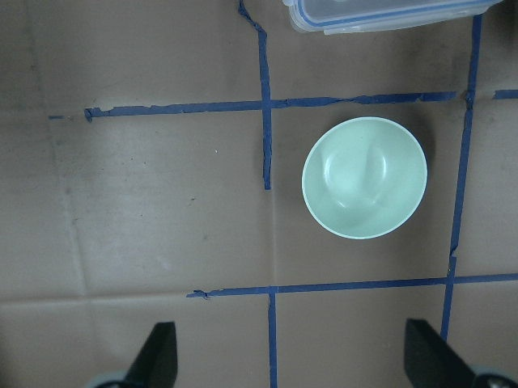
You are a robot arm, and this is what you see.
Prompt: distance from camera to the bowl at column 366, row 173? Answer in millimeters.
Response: I'd estimate 453 millimeters.

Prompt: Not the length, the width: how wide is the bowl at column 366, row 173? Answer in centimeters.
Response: Best guess: 13.5 centimeters.

